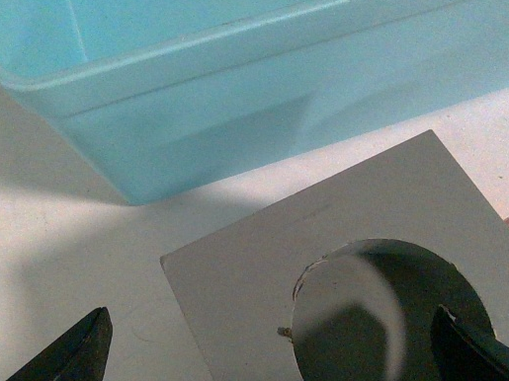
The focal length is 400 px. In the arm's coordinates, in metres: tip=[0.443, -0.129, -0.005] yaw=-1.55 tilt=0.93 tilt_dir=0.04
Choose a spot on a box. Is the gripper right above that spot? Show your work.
Box: at (182, 89)
Spot straight below the gripper: (261, 311)
Offset right in the image ≈ -0.023 m
Offset up in the image ≈ 0.062 m
Image right, in the arm's axes = (cos(yaw), sin(yaw)) = (cos(-1.55), sin(-1.55)) = (0.021, -1.000)
Image up, in the arm's axes = (-sin(yaw), cos(yaw)) = (1.000, 0.021)
Move = offset right × image right + offset up × image up = -0.023 × (0.021, -1.000) + 0.062 × (1.000, 0.021) = (0.062, 0.024) m
Goal = tip + move = (0.443, -0.129) + (0.062, 0.024) = (0.505, -0.105) m
Length of the move = √(0.062² + 0.024²) = 0.066 m
Lined up (within 0.02 m)? 0.066 ≥ 0.02, so no
